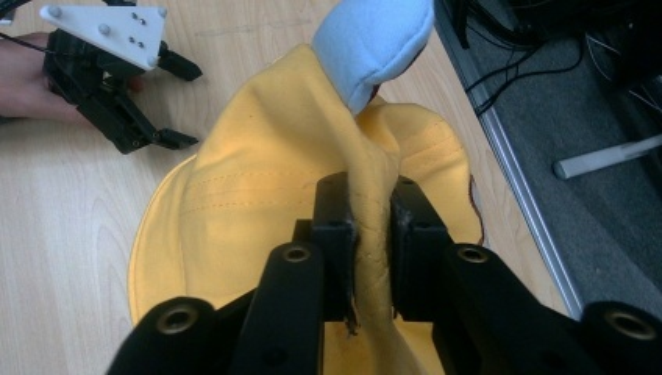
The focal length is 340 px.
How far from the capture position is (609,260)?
4.116ft

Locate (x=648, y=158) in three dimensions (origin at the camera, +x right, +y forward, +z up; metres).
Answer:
(1.377, 1.459, 0.123)

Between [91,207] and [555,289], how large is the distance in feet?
1.783

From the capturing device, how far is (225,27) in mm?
421

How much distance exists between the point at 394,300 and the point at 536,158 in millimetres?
1454

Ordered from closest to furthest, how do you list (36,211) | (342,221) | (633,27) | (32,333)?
(342,221), (32,333), (36,211), (633,27)

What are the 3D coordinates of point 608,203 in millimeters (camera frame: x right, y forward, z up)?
(1096, 1328, -66)

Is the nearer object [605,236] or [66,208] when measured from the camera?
[66,208]

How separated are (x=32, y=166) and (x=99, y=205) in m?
0.072

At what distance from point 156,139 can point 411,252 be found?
0.306 metres

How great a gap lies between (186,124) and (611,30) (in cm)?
204.6

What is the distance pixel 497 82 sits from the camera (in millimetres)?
1363

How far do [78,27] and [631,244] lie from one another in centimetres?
174.3

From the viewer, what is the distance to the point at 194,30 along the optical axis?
40.9 cm

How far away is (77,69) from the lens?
26.2 centimetres

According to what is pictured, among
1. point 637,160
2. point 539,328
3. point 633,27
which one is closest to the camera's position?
point 539,328

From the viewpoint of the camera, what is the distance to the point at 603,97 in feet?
4.908

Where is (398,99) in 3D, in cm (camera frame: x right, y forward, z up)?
(9.2, 45.5, 11.8)

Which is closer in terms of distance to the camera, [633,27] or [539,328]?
[539,328]

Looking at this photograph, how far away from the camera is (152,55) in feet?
0.868

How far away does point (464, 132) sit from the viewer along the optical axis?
46.8 cm

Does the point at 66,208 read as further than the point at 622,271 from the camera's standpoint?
No

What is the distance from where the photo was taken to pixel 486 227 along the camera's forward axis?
0.434m
